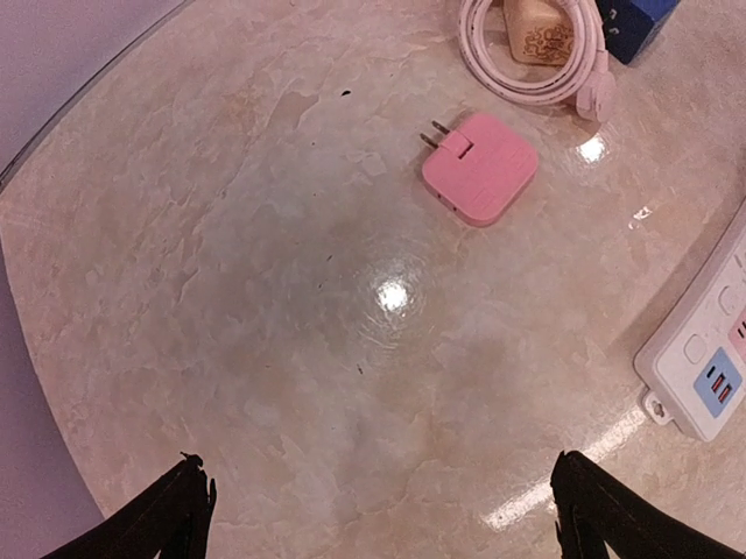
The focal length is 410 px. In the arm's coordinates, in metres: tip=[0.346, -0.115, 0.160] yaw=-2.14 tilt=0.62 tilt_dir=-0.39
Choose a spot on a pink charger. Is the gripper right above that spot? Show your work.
Pink charger: at (483, 163)
Spot straight below the gripper: (410, 400)
Error right in the picture ≈ 0.051 m
Error up in the picture ≈ 0.142 m
Picture right, in the arm's axes = (cos(yaw), sin(yaw)) = (cos(-2.14), sin(-2.14)) = (-0.539, -0.842)
Picture up, in the arm's axes = (-sin(yaw), cos(yaw)) = (0.842, -0.539)
Move = error right × picture right + error up × picture up = 0.051 × (-0.539, -0.842) + 0.142 × (0.842, -0.539) = (0.092, -0.119) m
Target = tip + move = (0.346, -0.115) + (0.092, -0.119) = (0.438, -0.234) m
Distance to move = √(0.092² + (-0.119)²) = 0.150 m
Lined up (within 0.02 m)? 0.150 ≥ 0.02, so no
